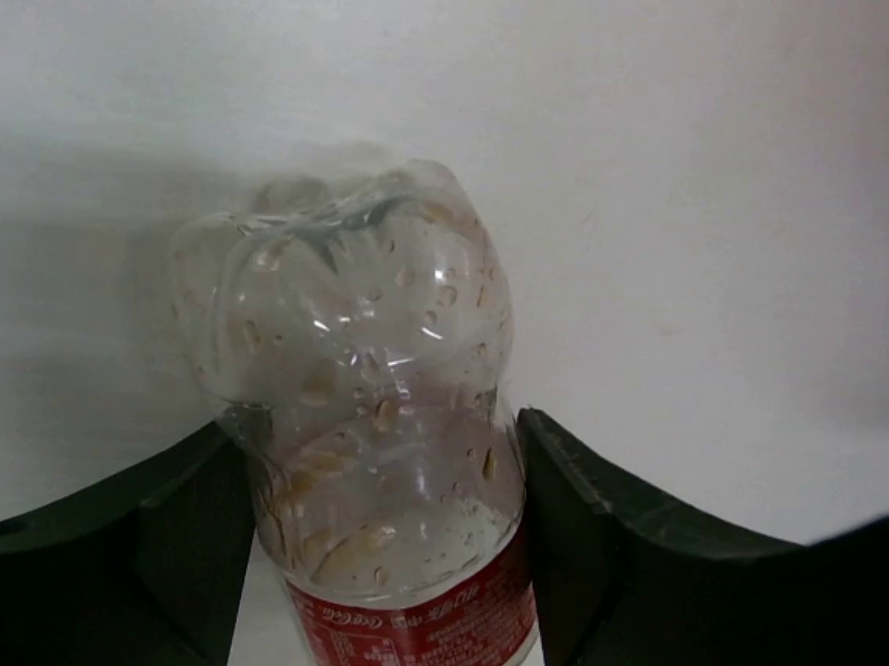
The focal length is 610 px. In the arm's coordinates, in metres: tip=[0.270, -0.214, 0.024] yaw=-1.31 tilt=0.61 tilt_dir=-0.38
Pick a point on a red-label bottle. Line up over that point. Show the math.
Red-label bottle: pixel (371, 424)
Where the gripper would land: (391, 420)
Error right in the picture ~ -0.015 m
Error up in the picture ~ 0.020 m
Picture right, in the arm's axes = (cos(yaw), sin(yaw)) = (cos(-1.31), sin(-1.31)) = (0.258, -0.966)
Picture up, in the arm's axes = (-sin(yaw), cos(yaw)) = (0.966, 0.258)
Move = error right * picture right + error up * picture up = -0.015 * (0.258, -0.966) + 0.020 * (0.966, 0.258) = (0.015, 0.020) m
Goal = tip + move = (0.270, -0.214) + (0.015, 0.020) = (0.285, -0.194) m
Distance to move = sqrt(0.015**2 + 0.020**2) = 0.025 m
Lined up before moving (within 0.02 m)? 0.025 >= 0.02, so no
